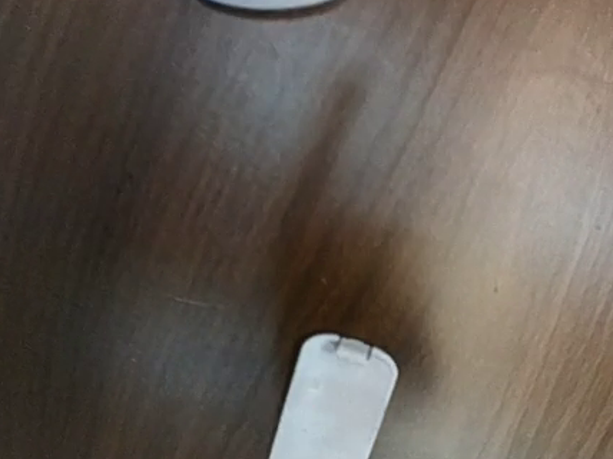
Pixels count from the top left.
1. Depth estimate for pixel x=385, y=363, please.
Roughly 12.9 cm.
2. How far do you reckon pixel x=149, y=373 is from the small loose white cover at x=331, y=426?
They're about 5.6 cm apart.
3. Could you estimate how far pixel x=592, y=408 is from the camera?
Its depth is about 12.9 cm.
